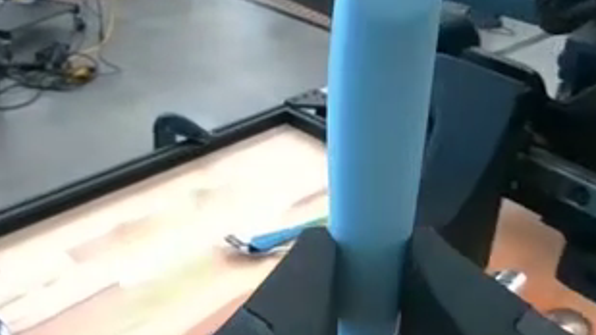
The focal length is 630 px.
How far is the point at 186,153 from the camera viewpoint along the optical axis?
2.391 feet

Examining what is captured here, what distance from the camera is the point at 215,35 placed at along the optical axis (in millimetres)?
3633

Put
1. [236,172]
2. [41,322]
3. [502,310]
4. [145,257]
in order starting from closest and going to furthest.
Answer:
[502,310] < [41,322] < [145,257] < [236,172]

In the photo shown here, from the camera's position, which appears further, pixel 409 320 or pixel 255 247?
pixel 255 247

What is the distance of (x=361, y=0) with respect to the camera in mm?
81

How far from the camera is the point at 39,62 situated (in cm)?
311.1

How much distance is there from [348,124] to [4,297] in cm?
52.1

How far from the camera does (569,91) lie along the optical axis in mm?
158

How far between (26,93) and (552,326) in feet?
10.159

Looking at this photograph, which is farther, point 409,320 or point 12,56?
point 12,56

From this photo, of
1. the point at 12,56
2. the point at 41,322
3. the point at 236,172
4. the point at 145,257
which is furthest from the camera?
the point at 12,56

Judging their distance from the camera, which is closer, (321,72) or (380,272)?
(380,272)

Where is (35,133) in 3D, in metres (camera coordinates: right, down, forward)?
(-1.064, -0.138, 2.548)

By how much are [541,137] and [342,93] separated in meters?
0.093

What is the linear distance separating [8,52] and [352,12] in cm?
341.2

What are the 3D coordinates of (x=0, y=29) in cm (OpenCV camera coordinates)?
(-144.3, -67.2, 303.3)

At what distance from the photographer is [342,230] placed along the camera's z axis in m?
0.098

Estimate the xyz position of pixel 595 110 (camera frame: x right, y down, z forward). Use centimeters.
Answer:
(7.3, -1.4, 15.0)

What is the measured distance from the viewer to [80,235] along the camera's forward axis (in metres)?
0.606

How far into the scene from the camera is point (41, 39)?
3424 mm

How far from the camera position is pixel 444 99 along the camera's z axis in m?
0.151

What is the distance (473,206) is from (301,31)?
12.229 feet

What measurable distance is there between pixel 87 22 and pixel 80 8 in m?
0.092
